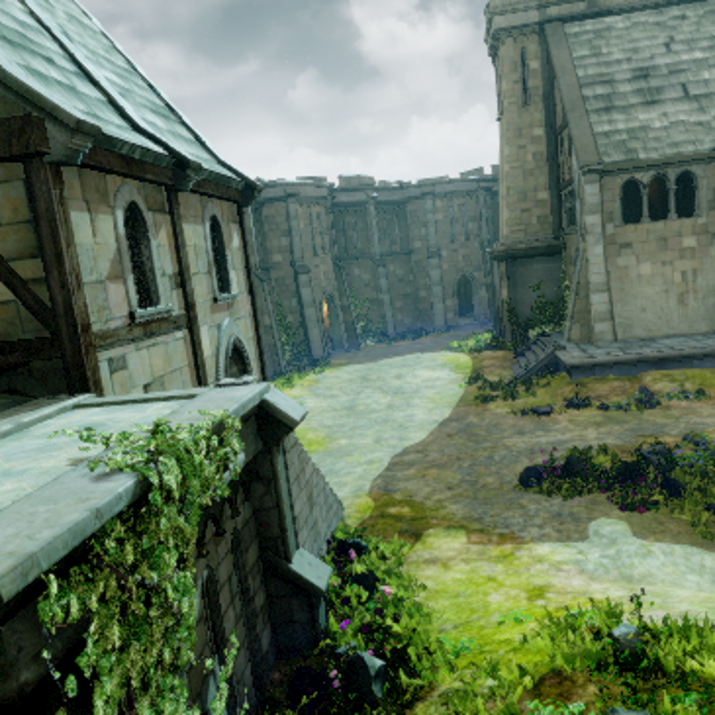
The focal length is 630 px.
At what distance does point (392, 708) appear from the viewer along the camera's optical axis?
7.05m

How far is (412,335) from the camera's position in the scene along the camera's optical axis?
4274 centimetres

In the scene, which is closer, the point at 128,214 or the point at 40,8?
the point at 128,214

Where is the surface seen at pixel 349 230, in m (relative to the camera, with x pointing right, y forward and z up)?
(-0.51, 42.08, 8.46)

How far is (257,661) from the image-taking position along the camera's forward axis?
8234mm

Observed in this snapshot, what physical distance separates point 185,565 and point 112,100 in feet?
32.3

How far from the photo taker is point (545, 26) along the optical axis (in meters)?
28.3

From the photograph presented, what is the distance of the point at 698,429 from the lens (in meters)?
16.2

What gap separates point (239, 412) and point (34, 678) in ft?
12.7

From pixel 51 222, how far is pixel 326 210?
103 feet

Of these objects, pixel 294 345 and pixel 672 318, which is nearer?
pixel 672 318

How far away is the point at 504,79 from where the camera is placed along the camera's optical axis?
95.7ft

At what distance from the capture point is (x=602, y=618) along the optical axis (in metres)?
7.22

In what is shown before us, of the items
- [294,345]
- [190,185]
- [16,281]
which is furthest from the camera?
[294,345]

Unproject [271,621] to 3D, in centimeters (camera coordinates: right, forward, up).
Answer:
(-123, 886, -377)

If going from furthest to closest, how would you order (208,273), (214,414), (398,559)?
(208,273), (398,559), (214,414)

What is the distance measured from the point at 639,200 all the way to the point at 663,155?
5.62 m

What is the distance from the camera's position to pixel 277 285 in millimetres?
36228

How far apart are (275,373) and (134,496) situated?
2817 cm

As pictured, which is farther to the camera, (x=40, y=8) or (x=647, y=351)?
(x=647, y=351)

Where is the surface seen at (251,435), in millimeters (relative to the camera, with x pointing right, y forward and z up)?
(-1380, 8190, -1030)

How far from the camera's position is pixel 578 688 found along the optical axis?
6410 millimetres

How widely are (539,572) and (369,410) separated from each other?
12961 millimetres
